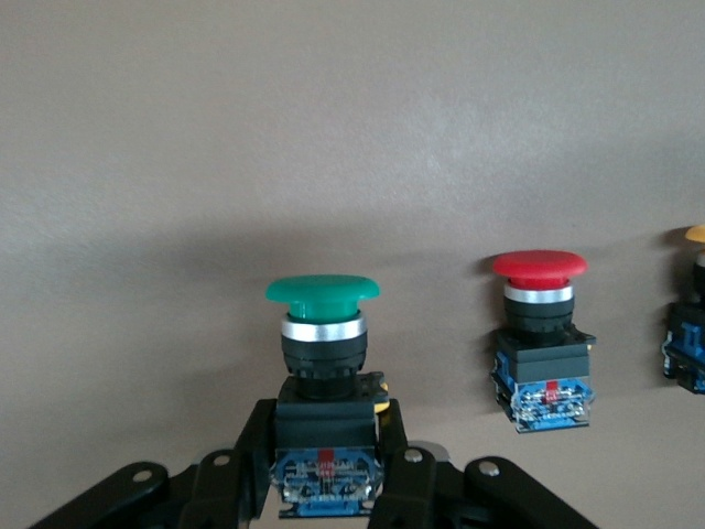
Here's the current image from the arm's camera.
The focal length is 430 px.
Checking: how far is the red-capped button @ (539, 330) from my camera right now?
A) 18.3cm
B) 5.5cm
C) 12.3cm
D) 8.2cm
A
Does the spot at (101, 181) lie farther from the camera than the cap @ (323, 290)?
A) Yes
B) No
A
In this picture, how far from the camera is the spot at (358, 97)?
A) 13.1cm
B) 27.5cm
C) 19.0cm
C
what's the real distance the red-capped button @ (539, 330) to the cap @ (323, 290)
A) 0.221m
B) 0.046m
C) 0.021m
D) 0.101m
D
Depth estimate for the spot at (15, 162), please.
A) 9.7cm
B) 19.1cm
B
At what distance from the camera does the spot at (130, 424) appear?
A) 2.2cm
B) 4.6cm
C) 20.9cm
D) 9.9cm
C
